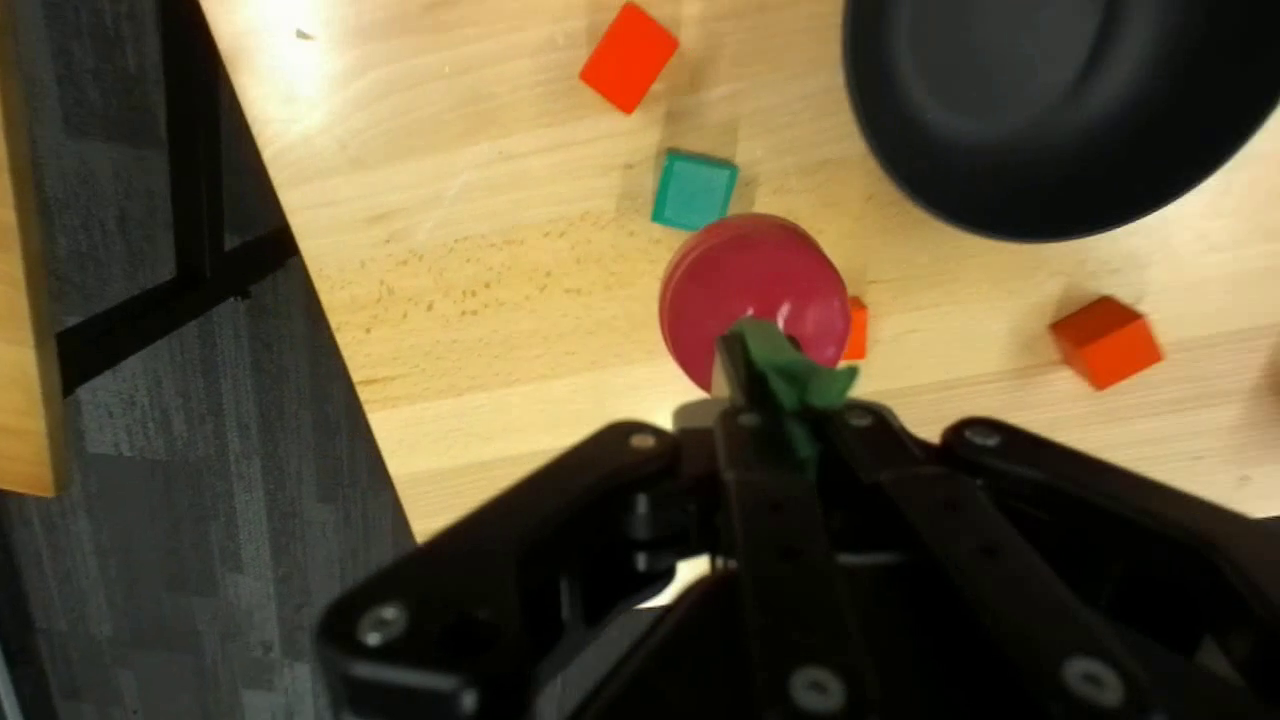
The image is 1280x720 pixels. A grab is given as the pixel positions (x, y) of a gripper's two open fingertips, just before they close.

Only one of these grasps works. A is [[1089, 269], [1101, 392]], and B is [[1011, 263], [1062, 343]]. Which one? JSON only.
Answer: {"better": "A", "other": "finger_hits_object"}

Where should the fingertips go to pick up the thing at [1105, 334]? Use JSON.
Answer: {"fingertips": [[1046, 372], [1147, 306]]}

